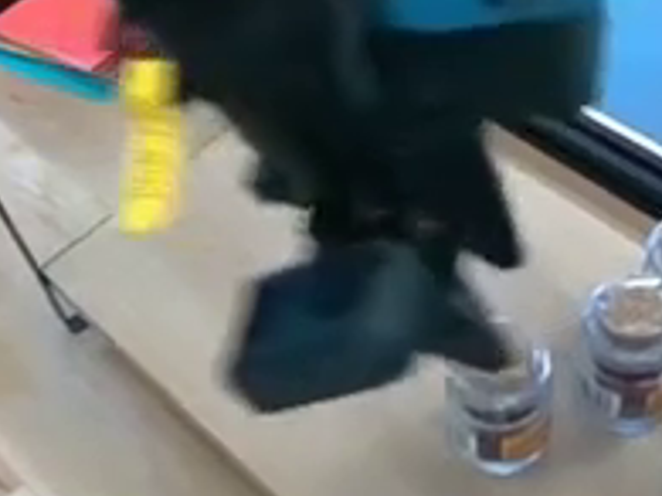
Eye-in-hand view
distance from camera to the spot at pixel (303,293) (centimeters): 29
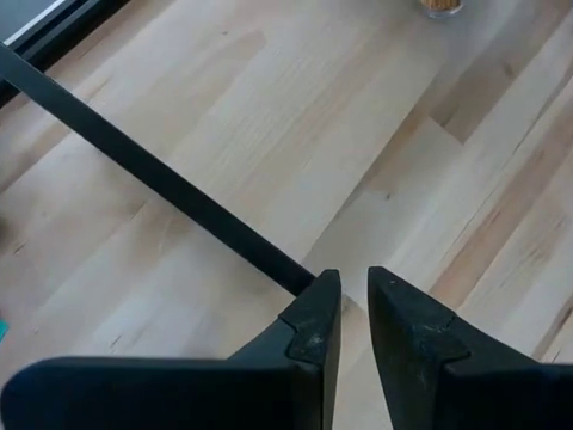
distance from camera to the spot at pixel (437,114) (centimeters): 36
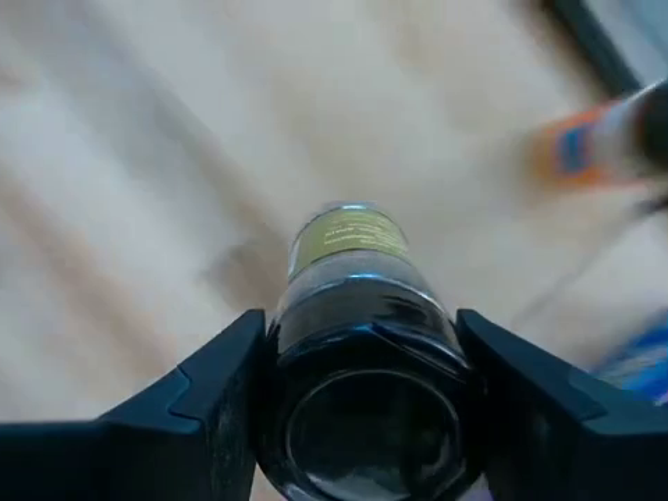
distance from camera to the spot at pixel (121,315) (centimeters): 32
